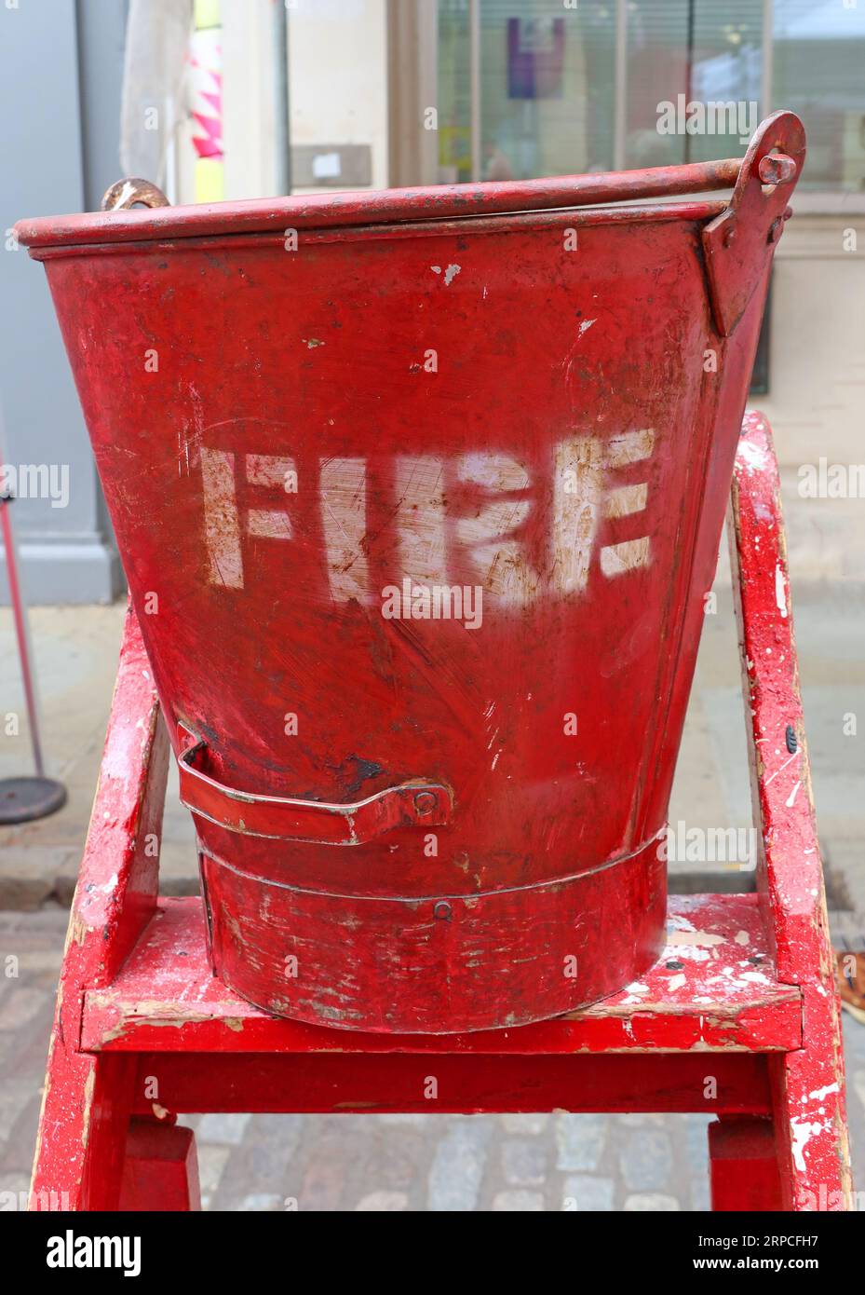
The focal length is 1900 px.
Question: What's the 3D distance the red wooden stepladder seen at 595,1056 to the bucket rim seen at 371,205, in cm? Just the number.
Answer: 37.9

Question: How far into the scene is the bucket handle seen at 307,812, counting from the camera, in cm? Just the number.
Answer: 70.0

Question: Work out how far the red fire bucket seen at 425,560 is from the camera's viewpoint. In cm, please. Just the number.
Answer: 66.8

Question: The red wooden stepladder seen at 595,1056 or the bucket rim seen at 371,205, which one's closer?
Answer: bucket rim

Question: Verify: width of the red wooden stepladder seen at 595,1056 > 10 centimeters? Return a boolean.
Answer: true

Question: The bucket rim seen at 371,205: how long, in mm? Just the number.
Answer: 241

